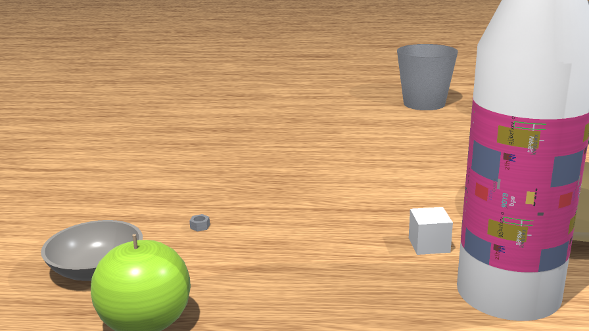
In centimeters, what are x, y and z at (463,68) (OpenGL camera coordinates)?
(28.0, 16.0, -108.2)

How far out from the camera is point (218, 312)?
1.571ft

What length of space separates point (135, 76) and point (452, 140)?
1.828 feet

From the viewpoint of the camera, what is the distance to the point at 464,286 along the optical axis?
18.98 inches

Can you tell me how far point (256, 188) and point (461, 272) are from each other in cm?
25.5

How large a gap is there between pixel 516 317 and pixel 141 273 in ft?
0.854

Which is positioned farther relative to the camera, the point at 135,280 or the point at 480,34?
the point at 480,34

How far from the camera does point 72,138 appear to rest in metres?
0.823

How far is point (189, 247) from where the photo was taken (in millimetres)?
565

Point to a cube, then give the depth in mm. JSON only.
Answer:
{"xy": [430, 230], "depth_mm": 538}

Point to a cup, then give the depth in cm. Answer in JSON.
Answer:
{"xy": [426, 75], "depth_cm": 86.1}

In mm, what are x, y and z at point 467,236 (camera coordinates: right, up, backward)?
(124, -50, -467)

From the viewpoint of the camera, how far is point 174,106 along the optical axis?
0.932 m

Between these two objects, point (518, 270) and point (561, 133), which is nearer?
point (561, 133)

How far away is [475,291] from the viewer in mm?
471

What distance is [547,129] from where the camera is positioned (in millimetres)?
404

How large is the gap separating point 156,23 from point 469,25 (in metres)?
0.702

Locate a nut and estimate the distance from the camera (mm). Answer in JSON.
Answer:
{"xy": [199, 222], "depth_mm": 589}

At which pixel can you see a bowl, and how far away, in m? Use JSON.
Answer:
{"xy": [85, 246], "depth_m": 0.557}

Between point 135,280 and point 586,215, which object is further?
point 586,215

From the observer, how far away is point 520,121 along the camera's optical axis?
16.01 inches
